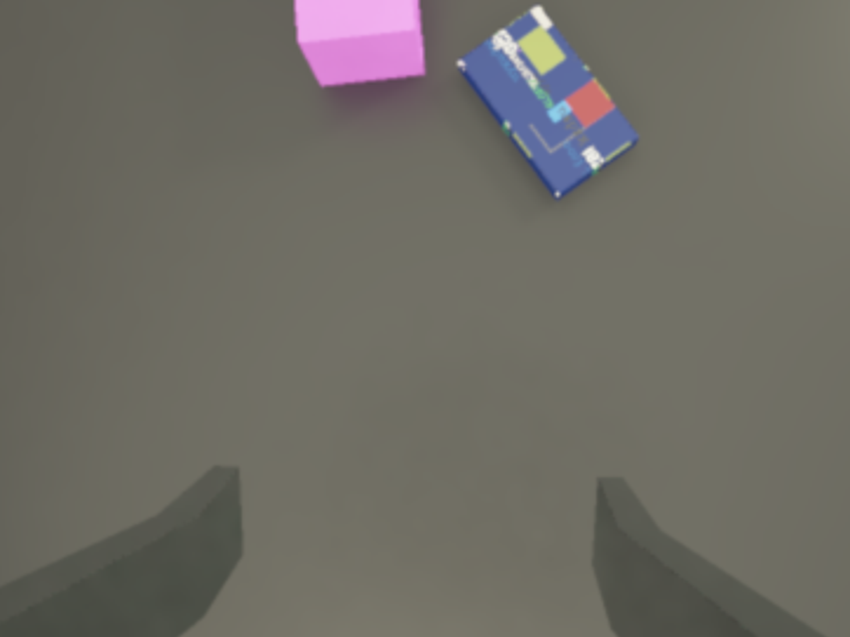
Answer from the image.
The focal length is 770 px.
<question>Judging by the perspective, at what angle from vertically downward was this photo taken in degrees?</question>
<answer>10</answer>
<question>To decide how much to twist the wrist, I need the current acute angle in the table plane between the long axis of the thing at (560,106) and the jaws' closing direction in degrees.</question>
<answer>53</answer>
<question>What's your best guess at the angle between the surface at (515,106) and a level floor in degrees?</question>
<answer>1</answer>
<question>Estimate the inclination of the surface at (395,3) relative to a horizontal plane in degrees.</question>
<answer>0</answer>
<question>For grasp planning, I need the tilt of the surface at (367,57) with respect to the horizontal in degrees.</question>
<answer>90</answer>
